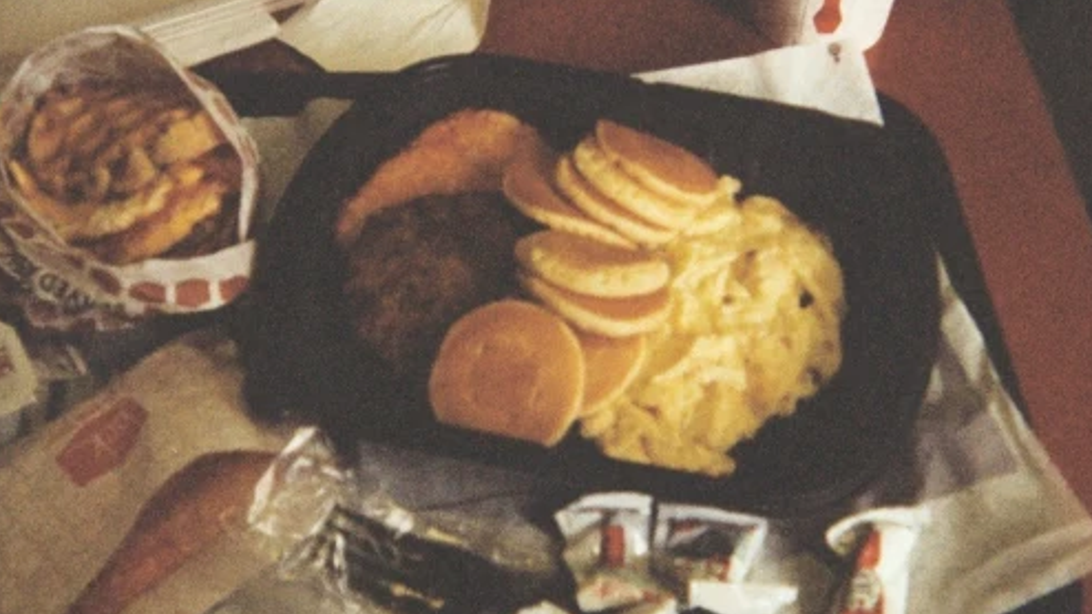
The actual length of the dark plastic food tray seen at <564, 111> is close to 22 cm.
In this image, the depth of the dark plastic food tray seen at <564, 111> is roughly 58 cm.
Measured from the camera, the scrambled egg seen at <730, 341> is 55 cm away.
